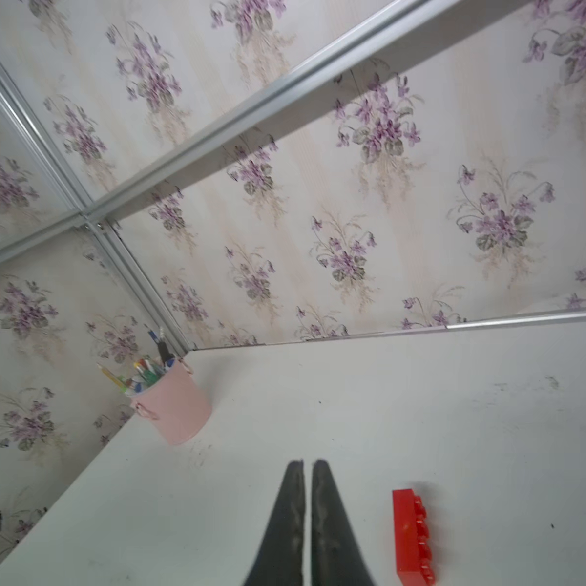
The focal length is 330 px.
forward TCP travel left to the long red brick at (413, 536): 101mm.
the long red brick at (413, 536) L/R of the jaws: Right.
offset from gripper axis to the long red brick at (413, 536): 95mm to the right, 210mm down.
